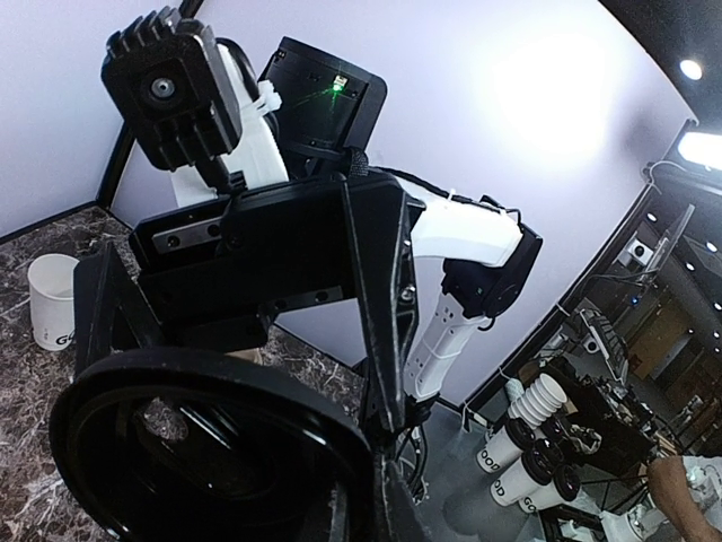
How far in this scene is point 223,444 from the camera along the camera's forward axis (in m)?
0.095

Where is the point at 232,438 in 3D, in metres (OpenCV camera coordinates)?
(-0.032, 0.044, 0.094)

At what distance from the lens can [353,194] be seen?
0.138 meters

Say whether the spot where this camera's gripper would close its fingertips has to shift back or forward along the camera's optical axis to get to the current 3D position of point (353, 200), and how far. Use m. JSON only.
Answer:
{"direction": "forward", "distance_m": 0.044}

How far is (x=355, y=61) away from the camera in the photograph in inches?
25.94

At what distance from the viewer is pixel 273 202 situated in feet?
0.478

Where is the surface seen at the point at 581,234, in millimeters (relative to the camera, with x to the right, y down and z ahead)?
(489, -82, 722)

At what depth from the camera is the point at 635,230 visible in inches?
26.97

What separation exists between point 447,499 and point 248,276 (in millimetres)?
652

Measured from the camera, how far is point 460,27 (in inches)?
24.08

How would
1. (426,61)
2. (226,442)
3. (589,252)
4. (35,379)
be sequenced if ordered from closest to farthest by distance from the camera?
(226,442) → (35,379) → (426,61) → (589,252)

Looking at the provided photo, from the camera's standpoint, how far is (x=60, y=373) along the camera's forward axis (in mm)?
396

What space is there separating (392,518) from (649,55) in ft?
3.110

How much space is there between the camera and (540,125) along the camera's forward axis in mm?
658

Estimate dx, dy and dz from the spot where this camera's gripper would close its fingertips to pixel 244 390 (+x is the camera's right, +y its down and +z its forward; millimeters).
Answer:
(-23, -32, -23)

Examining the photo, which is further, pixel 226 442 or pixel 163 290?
pixel 163 290

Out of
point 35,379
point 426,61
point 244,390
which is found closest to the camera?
point 244,390

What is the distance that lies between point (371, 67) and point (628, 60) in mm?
548

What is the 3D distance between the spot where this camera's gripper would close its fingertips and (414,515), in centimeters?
3.0

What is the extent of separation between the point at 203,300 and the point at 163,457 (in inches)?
3.13

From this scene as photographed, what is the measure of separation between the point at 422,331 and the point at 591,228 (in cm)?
43.7

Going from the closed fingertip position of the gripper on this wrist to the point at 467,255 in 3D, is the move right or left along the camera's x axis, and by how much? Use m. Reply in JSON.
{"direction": "right", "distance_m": 0.109}

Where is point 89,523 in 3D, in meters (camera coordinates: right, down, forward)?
(-0.273, 0.261, 0.280)

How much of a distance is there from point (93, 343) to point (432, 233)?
10.02 inches

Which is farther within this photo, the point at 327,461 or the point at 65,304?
the point at 65,304

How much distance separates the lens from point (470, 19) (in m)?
0.603

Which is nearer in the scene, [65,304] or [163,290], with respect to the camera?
[163,290]
